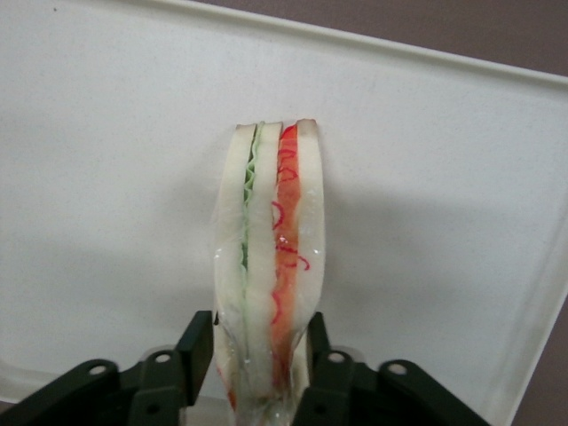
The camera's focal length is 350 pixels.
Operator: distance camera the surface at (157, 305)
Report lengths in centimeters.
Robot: 22.8
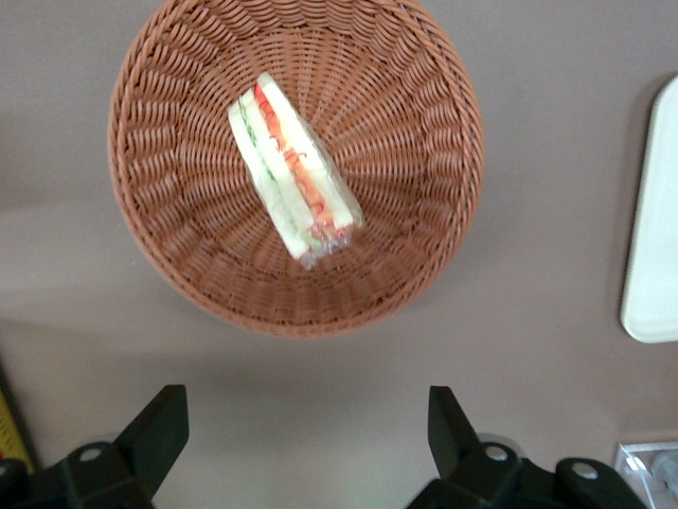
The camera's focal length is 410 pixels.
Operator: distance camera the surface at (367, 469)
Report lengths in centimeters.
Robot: 50.1
